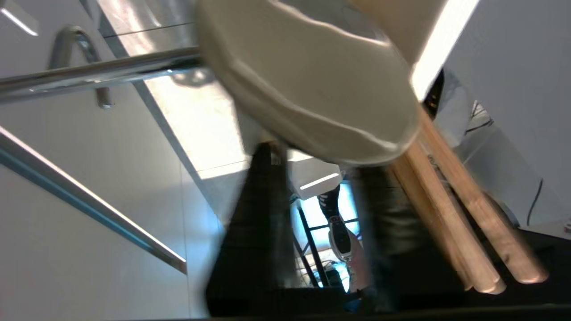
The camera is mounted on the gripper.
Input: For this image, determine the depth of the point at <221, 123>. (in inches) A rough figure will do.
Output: Its depth is about 36 inches.
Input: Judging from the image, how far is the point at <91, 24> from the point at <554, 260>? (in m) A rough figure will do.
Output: 0.77 metres
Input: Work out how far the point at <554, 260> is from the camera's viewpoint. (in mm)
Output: 337 millimetres.
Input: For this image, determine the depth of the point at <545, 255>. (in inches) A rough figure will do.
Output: Roughly 14 inches.
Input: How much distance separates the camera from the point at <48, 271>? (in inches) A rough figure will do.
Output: The point at <48, 271> sits about 11 inches away.
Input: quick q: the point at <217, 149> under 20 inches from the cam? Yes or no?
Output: No.
